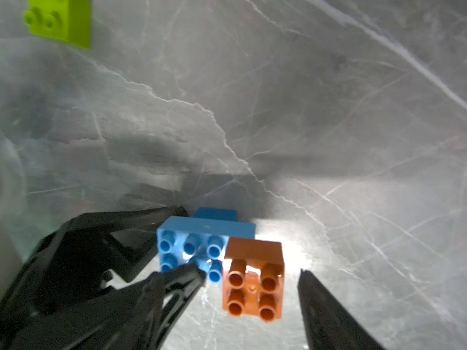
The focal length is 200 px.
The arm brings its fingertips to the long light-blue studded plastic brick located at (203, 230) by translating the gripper 1 cm left, 0 cm up and 3 cm forward.
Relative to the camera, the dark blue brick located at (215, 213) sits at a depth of 15 cm.
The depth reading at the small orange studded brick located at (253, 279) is 10 cm.
